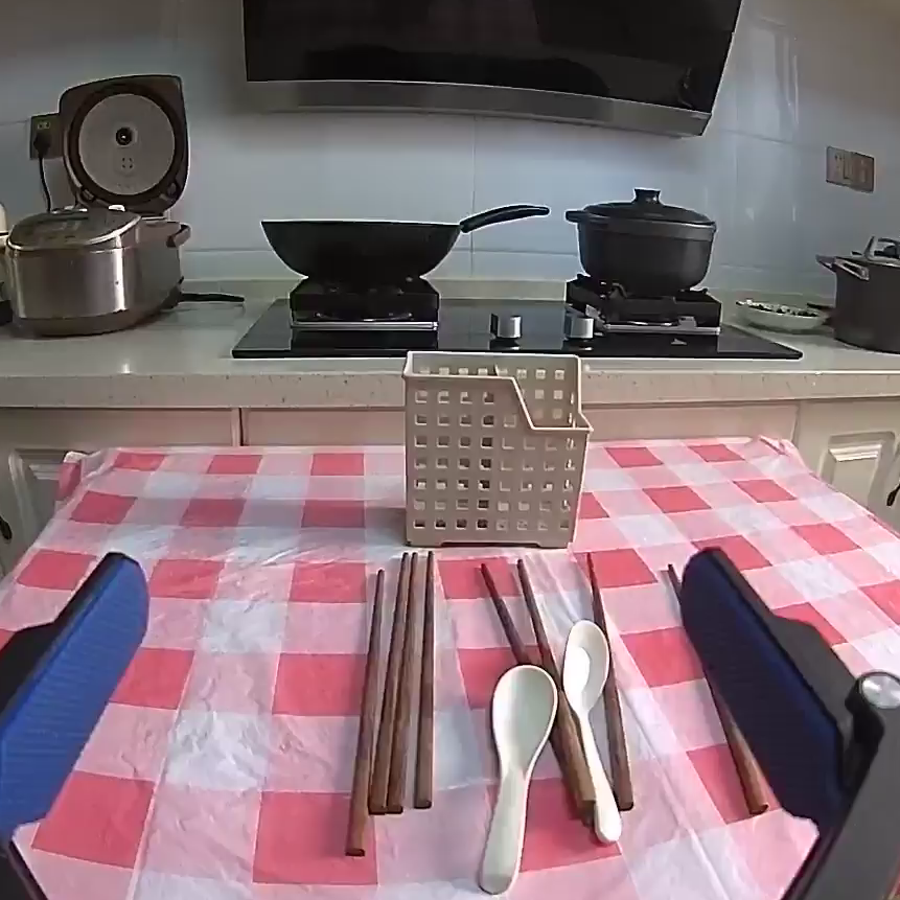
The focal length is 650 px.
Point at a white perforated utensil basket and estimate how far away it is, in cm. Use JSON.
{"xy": [497, 428], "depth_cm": 49.5}
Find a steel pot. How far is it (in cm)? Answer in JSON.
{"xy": [641, 244], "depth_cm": 92.9}
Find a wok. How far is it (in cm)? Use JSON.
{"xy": [363, 253], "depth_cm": 89.0}
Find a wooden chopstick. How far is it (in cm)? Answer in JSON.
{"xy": [374, 640], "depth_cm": 39.8}
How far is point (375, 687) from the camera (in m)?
0.354
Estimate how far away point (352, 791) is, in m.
0.274
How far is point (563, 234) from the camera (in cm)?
129.9
